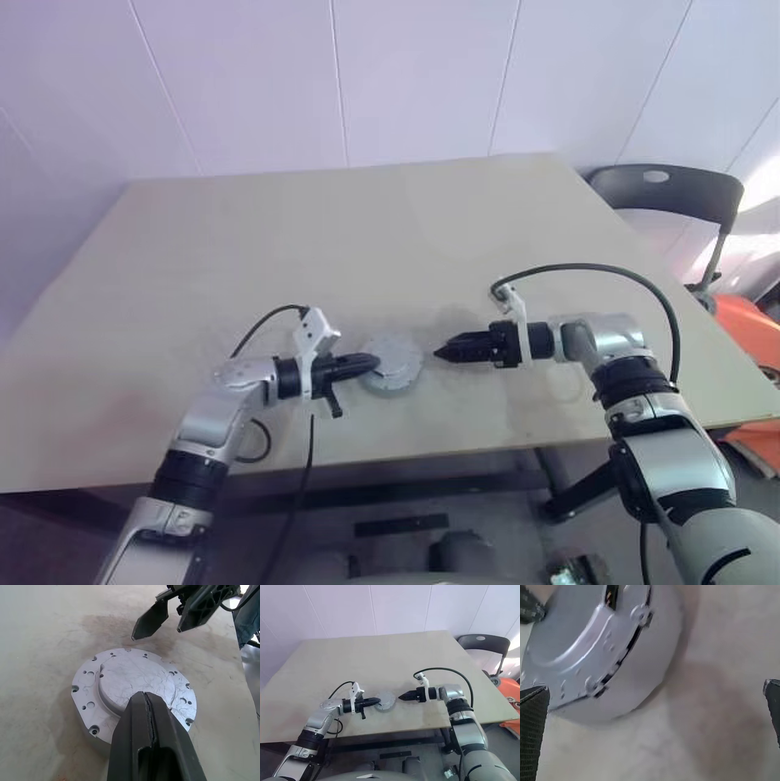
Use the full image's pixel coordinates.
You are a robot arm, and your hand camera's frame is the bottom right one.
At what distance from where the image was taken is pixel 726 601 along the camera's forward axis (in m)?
0.141

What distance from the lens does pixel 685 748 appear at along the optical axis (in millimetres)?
131

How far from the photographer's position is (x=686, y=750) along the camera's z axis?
0.426 ft

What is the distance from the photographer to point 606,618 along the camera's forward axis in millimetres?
138

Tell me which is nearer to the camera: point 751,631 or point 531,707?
point 531,707

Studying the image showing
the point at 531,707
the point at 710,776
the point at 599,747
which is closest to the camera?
the point at 531,707

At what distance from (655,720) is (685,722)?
15 mm

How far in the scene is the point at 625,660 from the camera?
0.423 ft

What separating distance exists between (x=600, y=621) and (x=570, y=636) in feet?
0.057

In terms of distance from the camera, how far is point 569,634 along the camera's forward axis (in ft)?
0.478

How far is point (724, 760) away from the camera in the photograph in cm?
11.9

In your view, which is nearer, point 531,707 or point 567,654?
point 531,707

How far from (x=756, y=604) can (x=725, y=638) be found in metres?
0.018

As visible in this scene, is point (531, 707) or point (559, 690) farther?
point (559, 690)

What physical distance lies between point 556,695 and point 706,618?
7.8 centimetres

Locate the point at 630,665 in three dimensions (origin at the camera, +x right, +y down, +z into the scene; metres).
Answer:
(-0.008, -0.007, 0.131)

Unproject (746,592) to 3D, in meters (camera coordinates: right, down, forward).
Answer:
(0.041, -0.039, 0.137)

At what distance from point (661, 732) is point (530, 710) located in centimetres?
7.0

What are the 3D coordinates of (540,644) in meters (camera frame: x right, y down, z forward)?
(-0.057, -0.020, 0.162)

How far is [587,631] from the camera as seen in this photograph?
5.42 inches

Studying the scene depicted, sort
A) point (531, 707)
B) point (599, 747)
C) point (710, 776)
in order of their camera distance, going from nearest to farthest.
point (531, 707) < point (710, 776) < point (599, 747)

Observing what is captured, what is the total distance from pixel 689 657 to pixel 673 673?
10 millimetres

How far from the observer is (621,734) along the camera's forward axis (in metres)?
0.153
